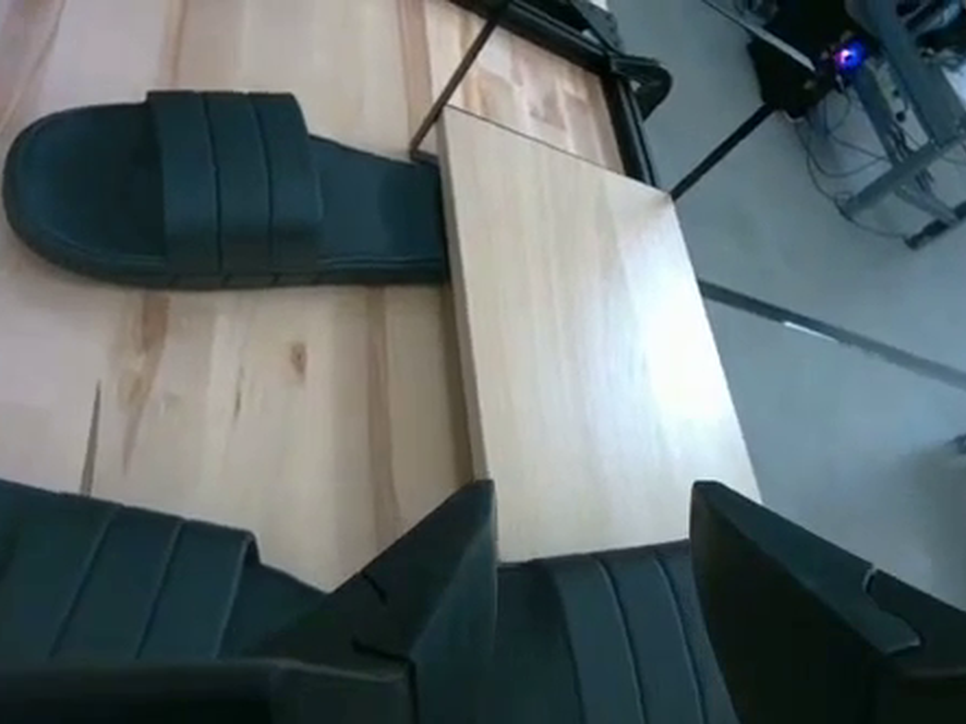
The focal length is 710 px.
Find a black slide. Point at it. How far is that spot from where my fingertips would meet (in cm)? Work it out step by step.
Where the fingertips would meet: at (612, 507), depth ≈ 10.9 cm
Black slide: at (177, 192), depth ≈ 30.2 cm
Forward = object depth − fingertip depth = 30.2 − 10.9 = 19.3 cm
Right of the fingertips ≈ -16.7 cm
Down from the fingertips ≈ -10.1 cm
Total distance = √(forward² + right² + down²) = √(19.3² + (-16.7)² + (-10.1)²) = 27.4 cm
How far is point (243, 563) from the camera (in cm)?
23.8
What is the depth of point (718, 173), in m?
2.669
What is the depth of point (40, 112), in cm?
33.7
